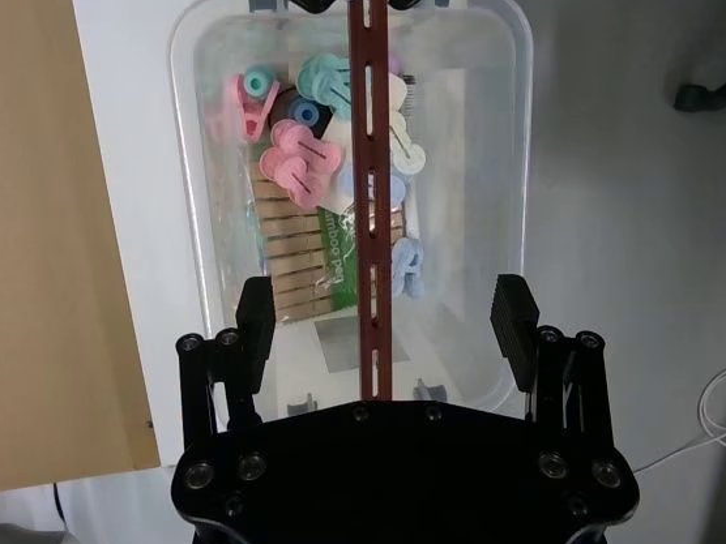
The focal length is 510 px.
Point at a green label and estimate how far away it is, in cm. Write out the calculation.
Pixel: (334, 226)
Opposite edges: (334, 214), (348, 306)
Size in pixels = √((348 - 334)² + (306 - 214)²) = 93 px
Physical size ≈ 8.1 cm
Distance = focal length × physical size / size in pixels = 510 × 8.1 / 93 = 44.4 cm
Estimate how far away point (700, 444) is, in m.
1.334
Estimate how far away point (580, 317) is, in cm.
122.3
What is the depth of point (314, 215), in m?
0.414
